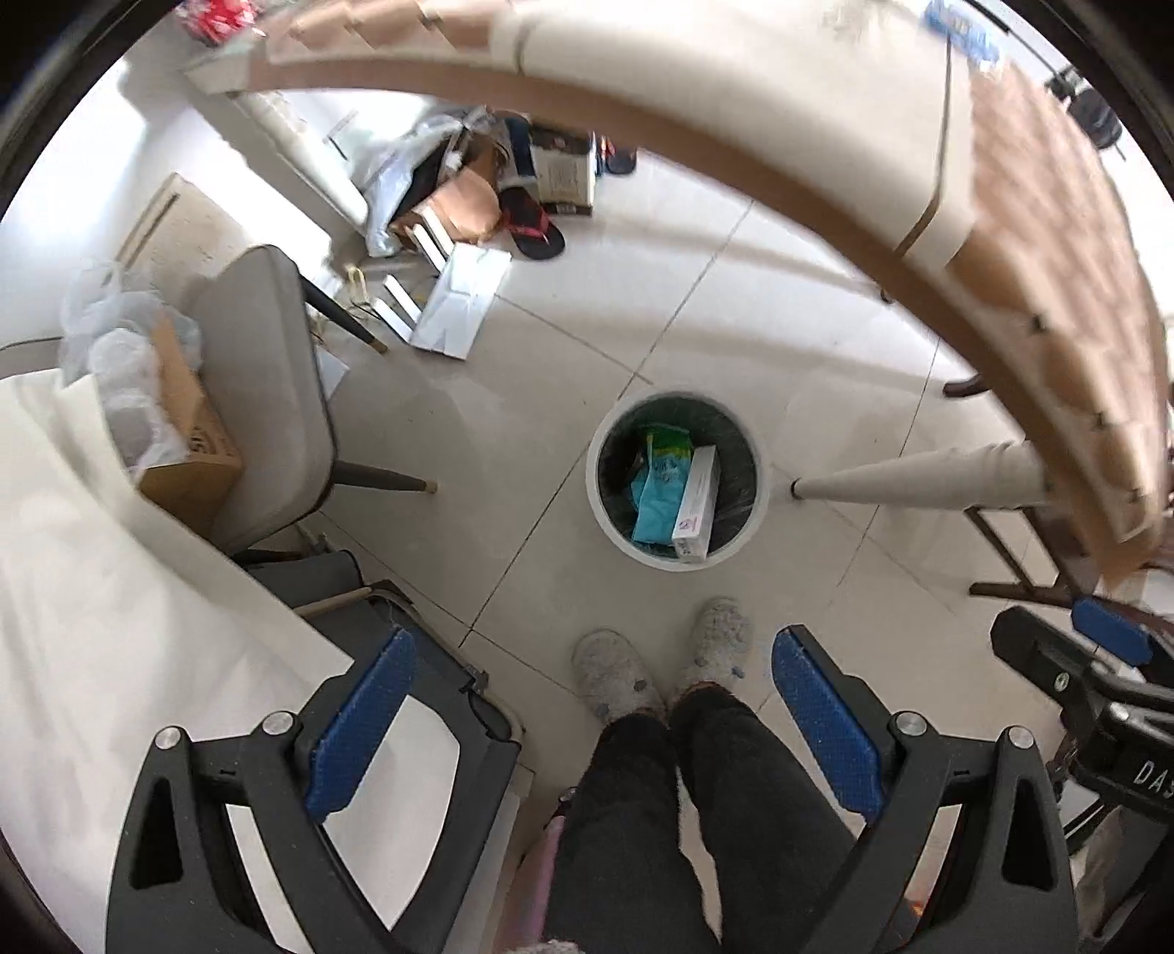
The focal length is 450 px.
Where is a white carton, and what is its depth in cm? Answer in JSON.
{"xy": [695, 503], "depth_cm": 59.3}
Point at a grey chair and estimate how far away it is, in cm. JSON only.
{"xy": [272, 397], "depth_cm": 43.3}
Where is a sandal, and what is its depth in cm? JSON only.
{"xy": [533, 228], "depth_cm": 92.8}
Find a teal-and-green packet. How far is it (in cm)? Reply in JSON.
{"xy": [661, 481], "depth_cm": 65.5}
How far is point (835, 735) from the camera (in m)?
0.075
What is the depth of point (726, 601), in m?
0.866
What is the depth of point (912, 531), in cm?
88.5
